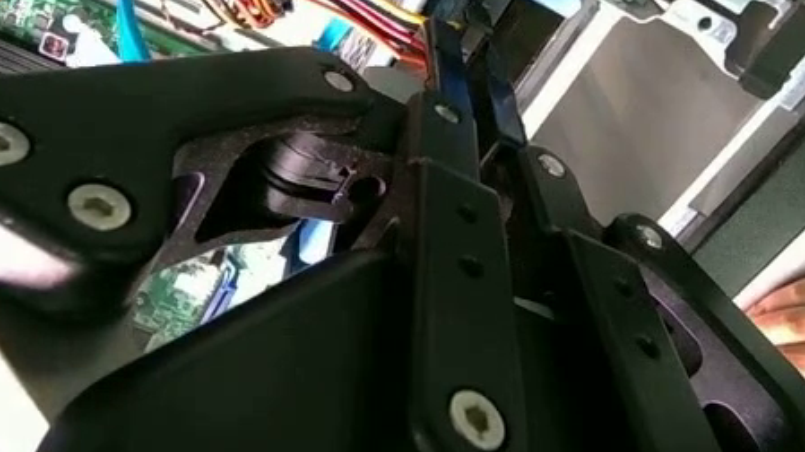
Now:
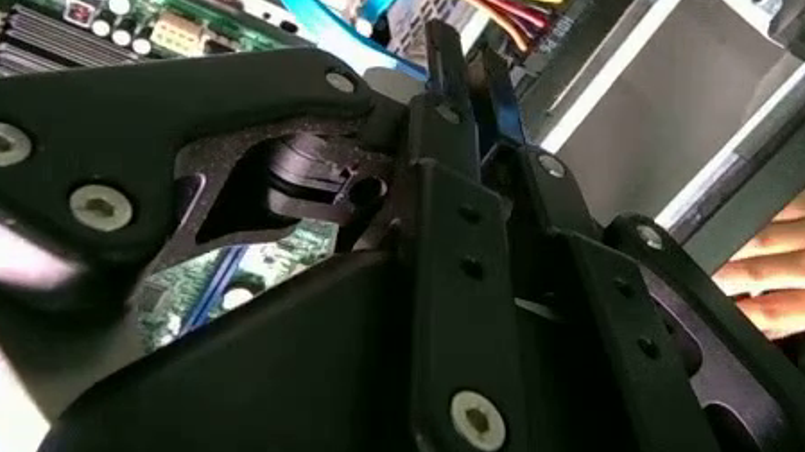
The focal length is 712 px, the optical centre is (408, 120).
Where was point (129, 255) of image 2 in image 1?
on the gripper
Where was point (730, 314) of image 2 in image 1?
on the gripper
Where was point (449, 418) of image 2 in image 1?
on the gripper
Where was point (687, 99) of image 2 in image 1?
[666, 145]
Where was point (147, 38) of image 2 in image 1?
hidden
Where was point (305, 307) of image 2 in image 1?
on the gripper
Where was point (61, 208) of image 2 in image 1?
on the gripper
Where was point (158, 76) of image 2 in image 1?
on the gripper
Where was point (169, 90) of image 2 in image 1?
on the gripper
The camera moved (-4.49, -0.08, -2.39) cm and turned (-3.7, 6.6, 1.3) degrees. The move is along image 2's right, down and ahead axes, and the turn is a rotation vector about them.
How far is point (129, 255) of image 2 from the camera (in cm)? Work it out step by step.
Same point in image 1: it moves with the camera, so can't triangulate
Depth by eye ≈ 6.8 cm
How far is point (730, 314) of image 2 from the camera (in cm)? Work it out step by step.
Same point in image 1: it moves with the camera, so can't triangulate
Depth by eye ≈ 10.9 cm
